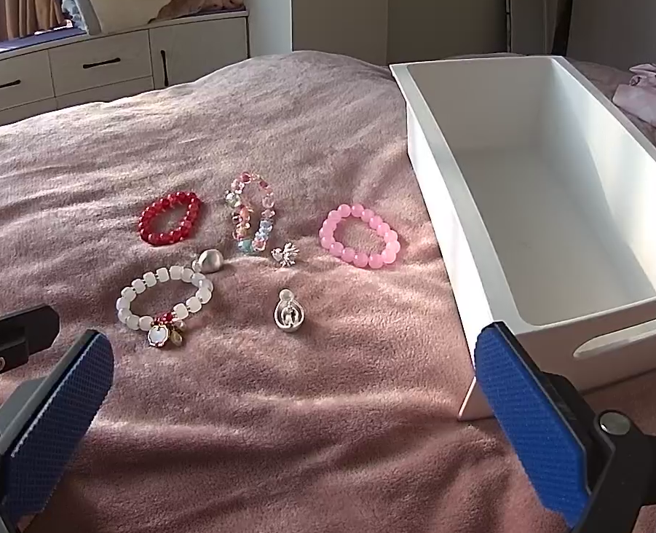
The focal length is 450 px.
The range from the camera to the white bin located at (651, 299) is 184 millimeters.
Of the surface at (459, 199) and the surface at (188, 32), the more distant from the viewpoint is the surface at (188, 32).
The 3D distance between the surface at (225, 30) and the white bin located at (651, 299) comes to 1567 millimeters.
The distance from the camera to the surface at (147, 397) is 243 millimeters.
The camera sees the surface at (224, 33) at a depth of 1394 millimeters.
